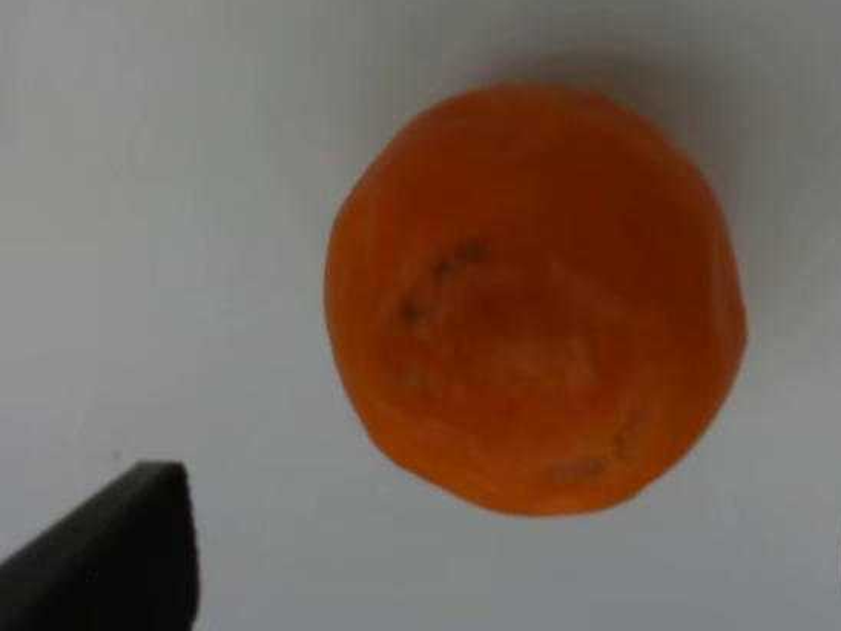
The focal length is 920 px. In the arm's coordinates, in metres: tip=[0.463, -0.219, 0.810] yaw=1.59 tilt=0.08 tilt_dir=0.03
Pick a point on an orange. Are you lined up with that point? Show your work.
Orange: pixel (533, 297)
Going straight down, the gripper lands at: (517, 406)
Gap right in the image ≈ 0.002 m
Gap up in the image ≈ 0.016 m
Image right, in the arm's axes = (cos(yaw), sin(yaw)) = (cos(1.59), sin(1.59)) = (-0.019, 1.000)
Image up, in the arm's axes = (-sin(yaw), cos(yaw)) = (-1.000, -0.019)
Move = gap right × image right + gap up × image up = 0.002 × (-0.019, 1.000) + 0.016 × (-1.000, -0.019) = (-0.016, 0.002) m
Goal = tip + move = (0.463, -0.219) + (-0.016, 0.002) = (0.447, -0.217) m
Distance to move = √((-0.016)² + 0.002²) = 0.016 m
Lined up (within 0.02 m)? 0.016 < 0.02, so yes
